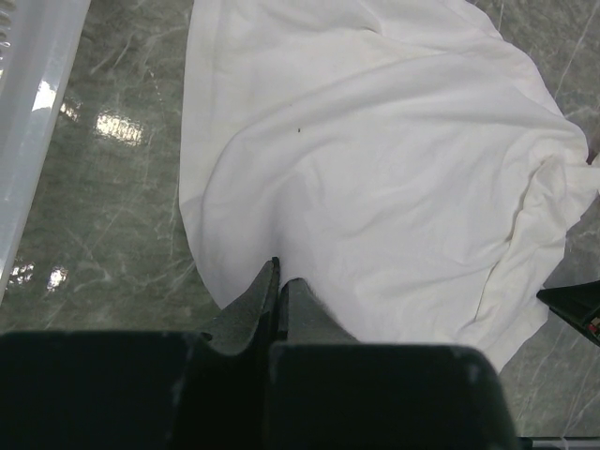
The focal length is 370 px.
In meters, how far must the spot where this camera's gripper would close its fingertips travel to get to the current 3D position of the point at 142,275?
0.164

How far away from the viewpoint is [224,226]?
28.6 centimetres

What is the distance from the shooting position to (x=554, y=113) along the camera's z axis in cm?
47.0

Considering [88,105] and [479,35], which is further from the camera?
[479,35]

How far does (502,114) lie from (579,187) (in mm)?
155

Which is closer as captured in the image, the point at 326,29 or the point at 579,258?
the point at 326,29

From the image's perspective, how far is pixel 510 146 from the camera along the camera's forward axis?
448 millimetres

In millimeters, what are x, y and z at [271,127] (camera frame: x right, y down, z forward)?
(-23, -83, 303)

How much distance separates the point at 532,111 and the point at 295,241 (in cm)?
36.4

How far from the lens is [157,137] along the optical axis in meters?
0.266

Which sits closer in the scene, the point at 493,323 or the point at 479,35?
the point at 479,35

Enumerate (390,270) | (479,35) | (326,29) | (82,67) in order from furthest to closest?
(479,35) → (390,270) → (326,29) → (82,67)

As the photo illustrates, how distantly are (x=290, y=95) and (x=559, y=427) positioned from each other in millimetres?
648

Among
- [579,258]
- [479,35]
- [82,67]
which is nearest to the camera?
[82,67]

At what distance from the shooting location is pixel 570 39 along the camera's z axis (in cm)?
48.7

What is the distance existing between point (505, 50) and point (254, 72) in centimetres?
32.0

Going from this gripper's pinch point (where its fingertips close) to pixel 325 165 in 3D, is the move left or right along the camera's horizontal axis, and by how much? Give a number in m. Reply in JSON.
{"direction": "right", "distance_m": 0.030}

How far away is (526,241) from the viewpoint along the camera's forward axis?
1.459ft

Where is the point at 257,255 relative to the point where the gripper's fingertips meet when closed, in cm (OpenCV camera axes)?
(-2.8, 0.5, 15.3)

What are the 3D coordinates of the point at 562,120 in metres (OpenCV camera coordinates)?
(0.340, -0.138, 0.468)

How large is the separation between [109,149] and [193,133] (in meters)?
0.060

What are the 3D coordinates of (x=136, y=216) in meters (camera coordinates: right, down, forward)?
(-0.117, -0.008, 0.264)

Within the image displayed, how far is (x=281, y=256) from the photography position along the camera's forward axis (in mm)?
316

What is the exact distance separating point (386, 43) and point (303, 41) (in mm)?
91

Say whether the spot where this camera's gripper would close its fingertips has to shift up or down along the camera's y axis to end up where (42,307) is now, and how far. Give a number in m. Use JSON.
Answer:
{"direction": "down", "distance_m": 0.036}

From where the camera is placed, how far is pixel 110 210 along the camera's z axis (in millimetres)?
256

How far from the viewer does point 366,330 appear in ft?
1.210
